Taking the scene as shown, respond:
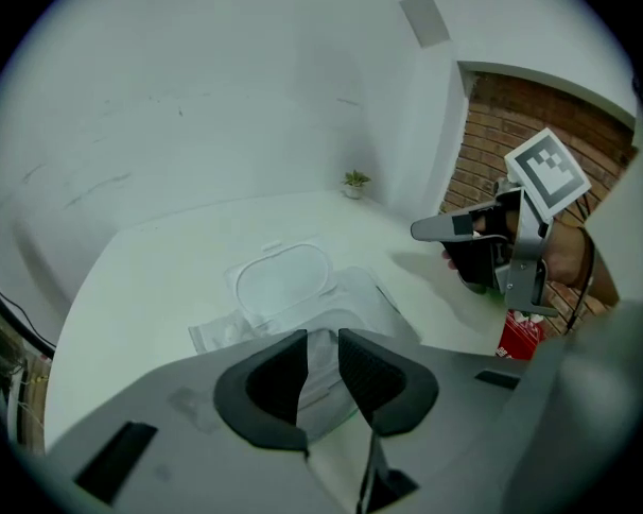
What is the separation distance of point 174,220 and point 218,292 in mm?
297

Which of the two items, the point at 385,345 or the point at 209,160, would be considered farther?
the point at 209,160

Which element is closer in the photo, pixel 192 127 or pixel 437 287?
pixel 437 287

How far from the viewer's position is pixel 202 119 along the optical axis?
0.245 m

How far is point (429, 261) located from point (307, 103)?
0.501m

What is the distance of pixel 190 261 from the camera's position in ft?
0.701

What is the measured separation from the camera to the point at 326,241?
0.956 feet

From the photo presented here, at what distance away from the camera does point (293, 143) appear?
39.3 cm

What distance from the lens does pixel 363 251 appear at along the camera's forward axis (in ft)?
0.911

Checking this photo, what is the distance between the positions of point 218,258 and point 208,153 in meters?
0.291

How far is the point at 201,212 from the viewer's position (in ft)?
1.117

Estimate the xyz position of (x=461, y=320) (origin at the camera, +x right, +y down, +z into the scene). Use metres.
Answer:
(0.192, 0.088, 0.173)

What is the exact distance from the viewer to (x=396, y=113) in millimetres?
469

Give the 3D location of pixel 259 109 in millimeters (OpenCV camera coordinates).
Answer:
(-154, -368, 297)

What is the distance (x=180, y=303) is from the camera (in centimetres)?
15.8

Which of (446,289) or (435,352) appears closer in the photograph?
(435,352)

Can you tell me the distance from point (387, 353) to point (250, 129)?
19.46 inches

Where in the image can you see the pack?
[353, 294]
